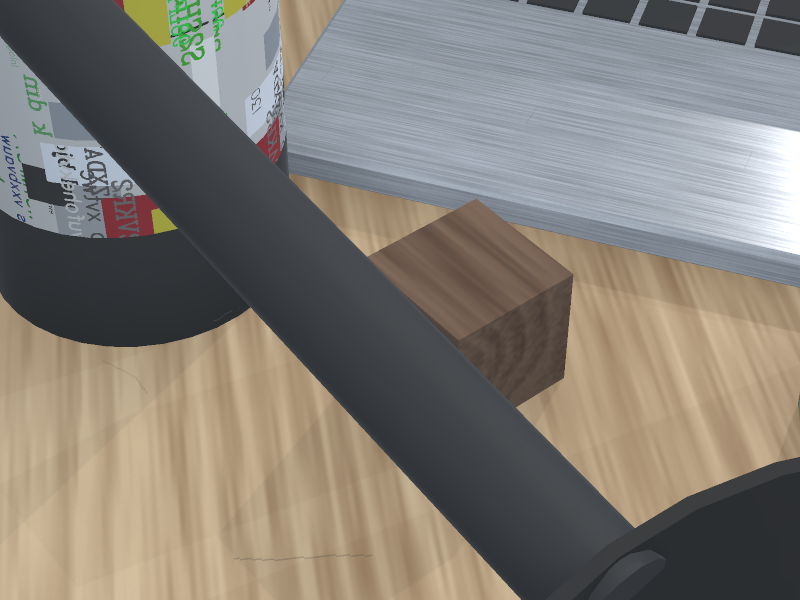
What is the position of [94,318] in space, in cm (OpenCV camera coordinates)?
(-8.3, 0.5, 46.6)

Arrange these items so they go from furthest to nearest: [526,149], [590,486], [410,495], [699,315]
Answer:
[526,149]
[699,315]
[410,495]
[590,486]

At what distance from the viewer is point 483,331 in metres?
0.42

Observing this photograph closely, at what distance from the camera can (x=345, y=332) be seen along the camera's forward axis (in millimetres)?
301

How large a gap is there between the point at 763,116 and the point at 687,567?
0.862 ft

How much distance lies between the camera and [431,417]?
292 millimetres

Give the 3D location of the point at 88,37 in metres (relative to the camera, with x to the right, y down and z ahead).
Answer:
(-0.061, -0.051, 0.336)

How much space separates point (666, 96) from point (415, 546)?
0.606 ft

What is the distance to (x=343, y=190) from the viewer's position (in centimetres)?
52.1

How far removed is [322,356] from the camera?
11.96 inches

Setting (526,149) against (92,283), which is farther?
(526,149)

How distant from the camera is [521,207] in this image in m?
0.50

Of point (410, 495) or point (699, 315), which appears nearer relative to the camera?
point (410, 495)

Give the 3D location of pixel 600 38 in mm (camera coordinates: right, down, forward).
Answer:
(65, -85, 557)

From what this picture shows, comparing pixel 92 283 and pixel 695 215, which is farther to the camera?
pixel 695 215

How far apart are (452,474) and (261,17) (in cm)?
18.0

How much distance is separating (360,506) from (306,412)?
1.39 inches

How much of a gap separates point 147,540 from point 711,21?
0.26m

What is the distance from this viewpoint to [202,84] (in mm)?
423

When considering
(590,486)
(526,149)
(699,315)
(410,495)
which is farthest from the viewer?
(526,149)

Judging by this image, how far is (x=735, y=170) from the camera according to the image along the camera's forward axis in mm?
508

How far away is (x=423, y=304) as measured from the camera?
430mm

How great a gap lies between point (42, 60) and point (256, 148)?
0.162 feet
